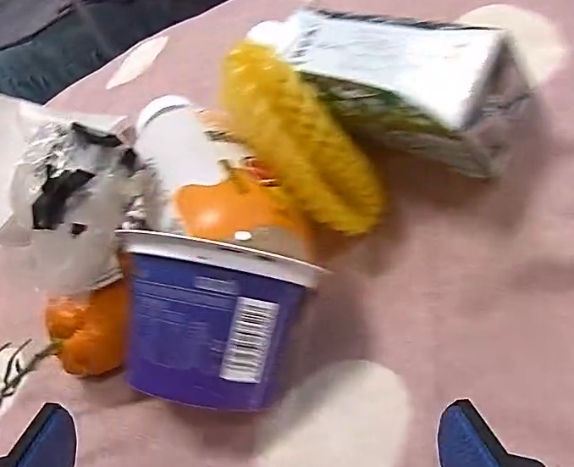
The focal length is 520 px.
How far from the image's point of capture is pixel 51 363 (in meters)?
0.249

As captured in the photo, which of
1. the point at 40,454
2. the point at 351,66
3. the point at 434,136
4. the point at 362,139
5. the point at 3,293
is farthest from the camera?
the point at 3,293

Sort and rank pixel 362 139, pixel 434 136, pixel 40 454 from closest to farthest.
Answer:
pixel 40 454
pixel 434 136
pixel 362 139

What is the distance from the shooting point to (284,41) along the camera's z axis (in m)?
0.234

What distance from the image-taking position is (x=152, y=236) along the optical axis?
0.182 meters

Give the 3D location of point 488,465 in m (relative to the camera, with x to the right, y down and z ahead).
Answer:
(0.039, 0.043, 0.086)

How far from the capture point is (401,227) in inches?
9.11

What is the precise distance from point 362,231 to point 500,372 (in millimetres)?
92

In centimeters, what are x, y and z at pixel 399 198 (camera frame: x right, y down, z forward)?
(5.1, -1.6, 23.5)

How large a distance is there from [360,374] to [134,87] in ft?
1.025

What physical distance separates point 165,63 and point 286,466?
1.099ft

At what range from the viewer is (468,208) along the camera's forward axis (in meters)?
0.205

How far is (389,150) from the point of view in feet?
0.784

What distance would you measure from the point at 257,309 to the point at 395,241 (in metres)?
0.078

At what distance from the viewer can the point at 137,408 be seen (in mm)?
221

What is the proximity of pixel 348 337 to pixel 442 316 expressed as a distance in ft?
0.139

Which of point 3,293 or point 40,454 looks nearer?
point 40,454

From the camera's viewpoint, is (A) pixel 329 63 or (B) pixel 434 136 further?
(A) pixel 329 63

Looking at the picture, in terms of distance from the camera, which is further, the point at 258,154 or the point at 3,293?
the point at 3,293

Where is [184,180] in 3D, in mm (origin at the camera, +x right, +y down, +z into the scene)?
(-41, -22, 207)

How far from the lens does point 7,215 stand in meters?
0.282

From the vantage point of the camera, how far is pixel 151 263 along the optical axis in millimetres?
187

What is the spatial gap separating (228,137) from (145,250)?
6.9 cm
